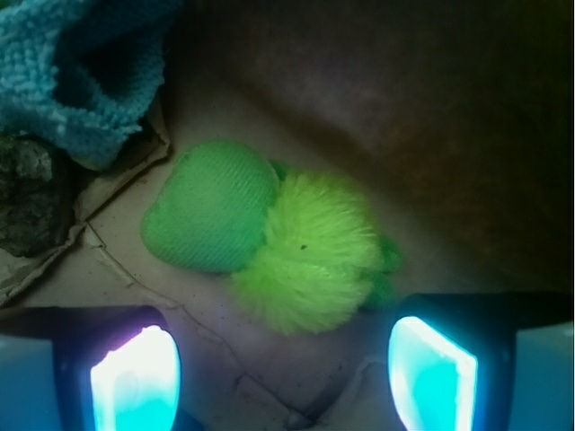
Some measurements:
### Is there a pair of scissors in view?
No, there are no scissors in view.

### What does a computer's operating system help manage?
Its hardware and software

### the depth at the surface at <345, 153> in centimeters? Round it.
9 centimetres

### If you measured straight from the surface at <113, 211> to the teal rag at pixel <76, 67> with a ruler, what would you get in centimeters? Round it.
5 centimetres

### Which is closer to the camera if you compare the surface at <113, 211> and the teal rag at pixel <76, 67>?
the teal rag at pixel <76, 67>

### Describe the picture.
A soft green object with a smooth fabric end and a fluffy yellow-green end lies on a creased brownish surface, between and beyond two brightly lit gripper fingertips.

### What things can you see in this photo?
A green fuzzy toy, a blue-green cloth, a dark rocky lump, some torn cardboard or paper, and two glowing gripper fingers.

